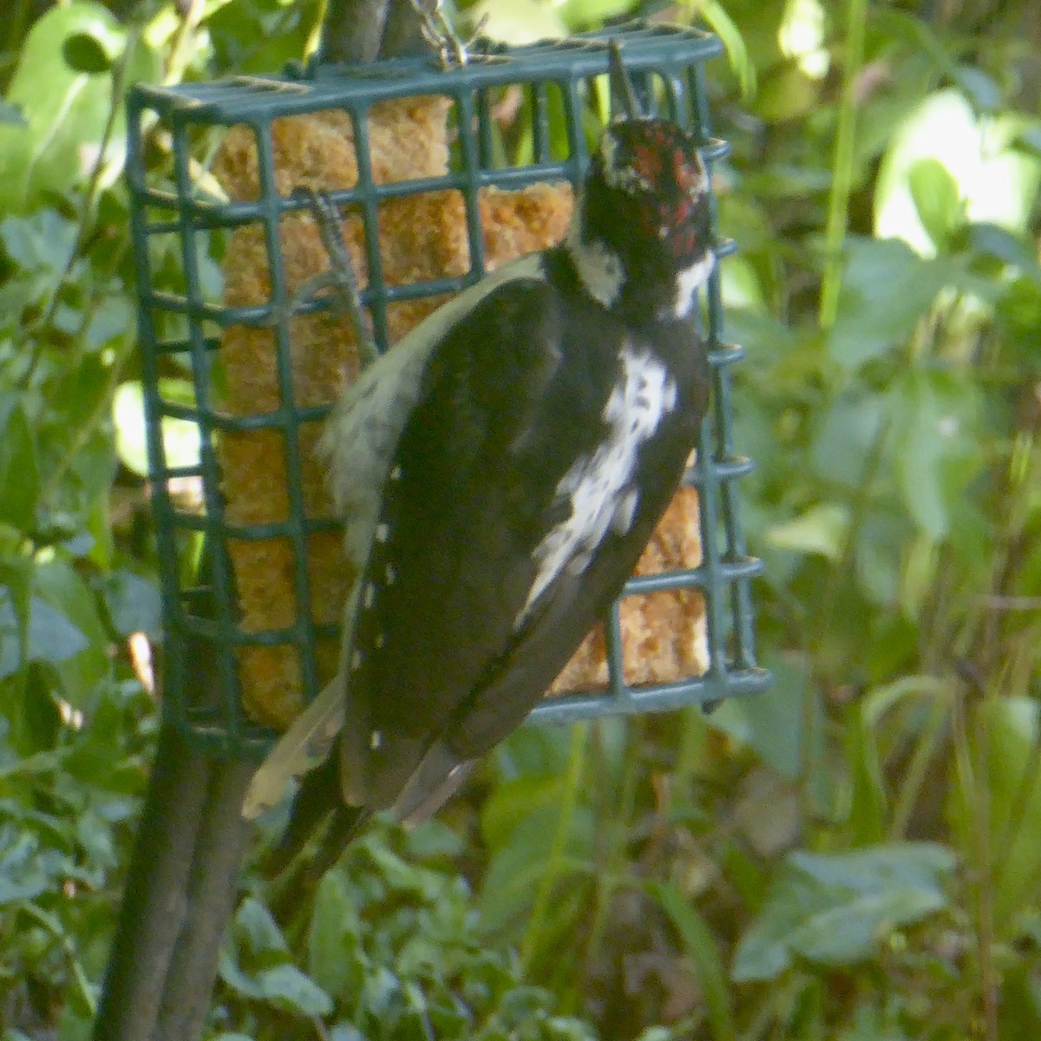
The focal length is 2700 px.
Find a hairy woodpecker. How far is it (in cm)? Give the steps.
Location: (504, 488)
Edges: (291, 853), (686, 134)
Span in pixels = √((686 − 291)² + (853 − 134)²) = 820 px
Real span ≈ 17.3 cm
Depth = focal length × real span / span in pixels = 2700 × 17.3 / 820 = 57.0 cm
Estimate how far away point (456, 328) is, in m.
0.56
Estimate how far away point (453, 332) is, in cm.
56.1
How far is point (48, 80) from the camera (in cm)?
66.6
